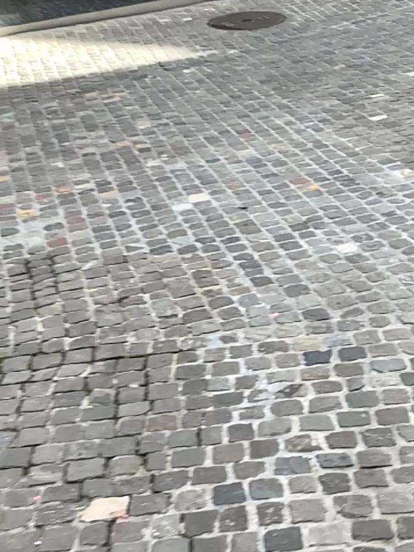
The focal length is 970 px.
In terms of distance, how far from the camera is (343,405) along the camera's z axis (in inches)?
112

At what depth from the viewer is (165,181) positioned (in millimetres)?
5020

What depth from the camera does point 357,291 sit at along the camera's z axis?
11.7 feet

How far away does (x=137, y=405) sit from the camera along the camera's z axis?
301cm

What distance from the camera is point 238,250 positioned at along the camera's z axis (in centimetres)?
408

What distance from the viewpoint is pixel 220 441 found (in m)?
2.75

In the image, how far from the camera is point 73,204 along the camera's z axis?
488cm

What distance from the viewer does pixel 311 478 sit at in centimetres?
253

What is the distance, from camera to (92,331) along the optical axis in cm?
355
